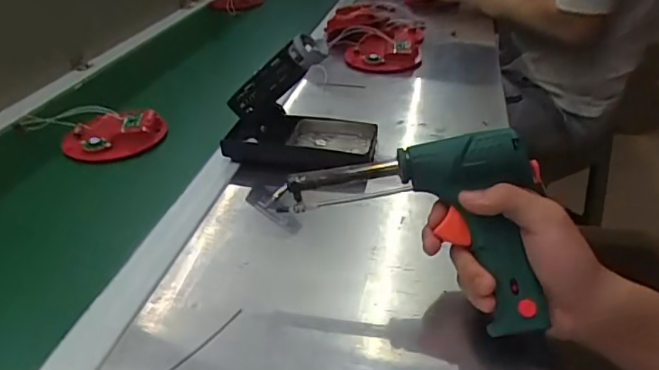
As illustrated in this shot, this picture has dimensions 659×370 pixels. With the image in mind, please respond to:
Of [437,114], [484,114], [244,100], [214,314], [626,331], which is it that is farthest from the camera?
[484,114]

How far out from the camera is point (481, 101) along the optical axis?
1047 millimetres

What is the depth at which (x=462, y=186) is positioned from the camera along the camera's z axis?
366mm

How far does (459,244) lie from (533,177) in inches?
2.84

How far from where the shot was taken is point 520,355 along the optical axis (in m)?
0.363

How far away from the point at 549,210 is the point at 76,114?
61.9 centimetres

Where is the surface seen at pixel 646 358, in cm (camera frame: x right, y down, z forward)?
(21.3, 11.6, 34.4)

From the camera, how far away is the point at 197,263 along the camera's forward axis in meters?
0.438

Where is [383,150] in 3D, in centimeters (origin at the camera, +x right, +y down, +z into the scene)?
(7.1, -4.5, 66.5)

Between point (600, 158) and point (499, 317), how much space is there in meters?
0.904

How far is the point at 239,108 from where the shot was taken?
1.901 feet

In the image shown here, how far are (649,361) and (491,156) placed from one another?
0.172 meters

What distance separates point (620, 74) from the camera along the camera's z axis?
105.9cm

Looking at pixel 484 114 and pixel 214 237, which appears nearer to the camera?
pixel 214 237

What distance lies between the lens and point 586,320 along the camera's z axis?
1.128 feet

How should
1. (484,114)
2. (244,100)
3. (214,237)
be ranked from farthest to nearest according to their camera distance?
(484,114), (244,100), (214,237)

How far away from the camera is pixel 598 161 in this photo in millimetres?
1106

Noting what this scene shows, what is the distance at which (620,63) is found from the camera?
40.95 inches

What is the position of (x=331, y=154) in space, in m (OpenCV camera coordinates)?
(0.002, -0.033, 0.557)

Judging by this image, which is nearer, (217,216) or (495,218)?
(495,218)

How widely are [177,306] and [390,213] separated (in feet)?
0.676

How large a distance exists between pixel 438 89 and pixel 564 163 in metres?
0.357

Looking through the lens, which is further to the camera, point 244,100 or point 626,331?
point 244,100
